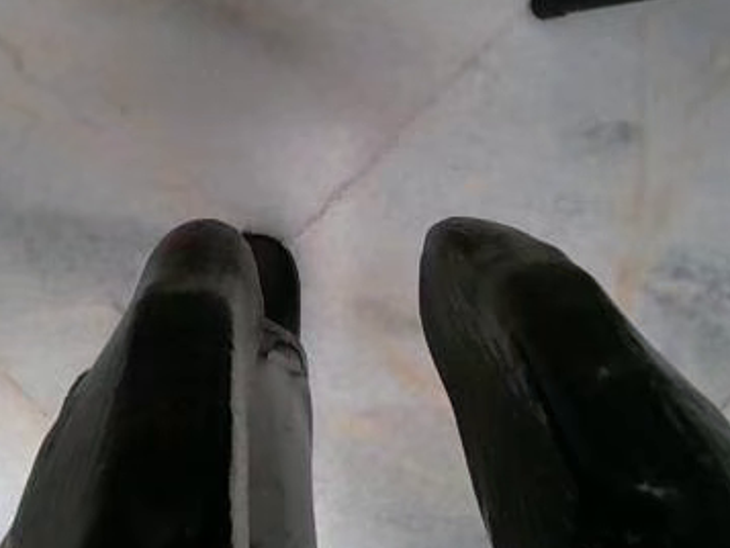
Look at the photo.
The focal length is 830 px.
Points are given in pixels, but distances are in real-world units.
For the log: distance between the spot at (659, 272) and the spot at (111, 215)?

Approximately 426mm.

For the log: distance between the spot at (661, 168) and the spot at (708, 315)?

Approximately 120mm.

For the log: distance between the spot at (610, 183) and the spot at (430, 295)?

Approximately 587mm.

